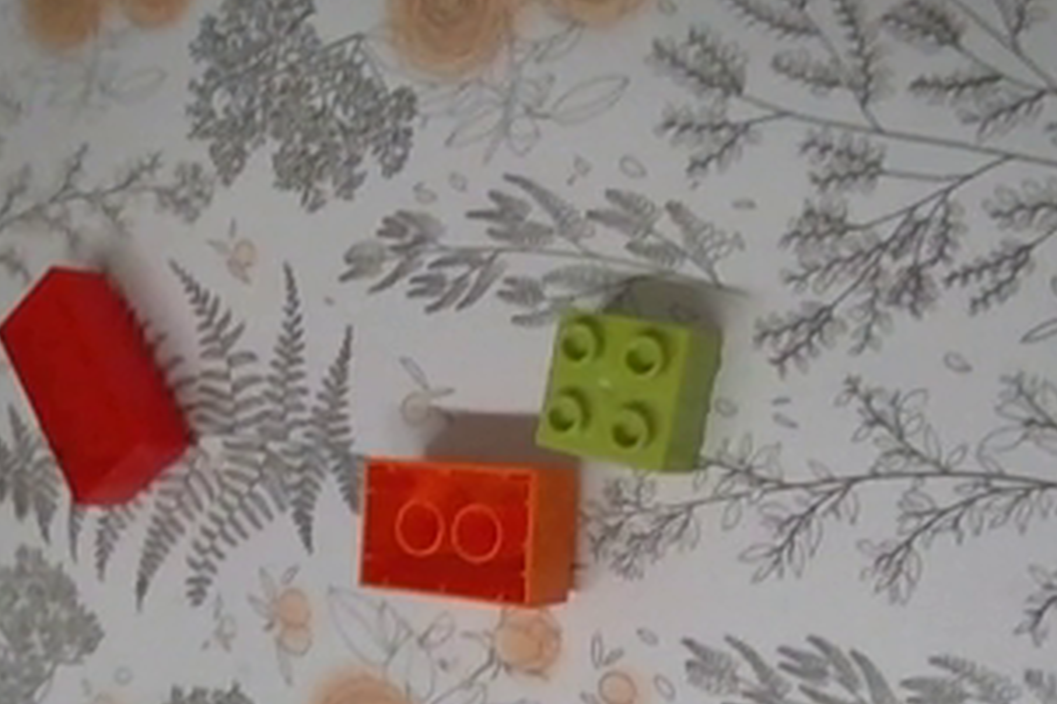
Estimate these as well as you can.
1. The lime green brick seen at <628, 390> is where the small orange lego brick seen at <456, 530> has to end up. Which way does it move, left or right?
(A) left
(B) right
B
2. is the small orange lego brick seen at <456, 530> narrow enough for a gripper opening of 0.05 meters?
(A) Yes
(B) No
A
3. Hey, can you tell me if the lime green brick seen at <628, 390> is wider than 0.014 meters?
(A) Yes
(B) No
A
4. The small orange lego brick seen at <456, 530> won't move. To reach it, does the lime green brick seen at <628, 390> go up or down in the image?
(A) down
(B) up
A
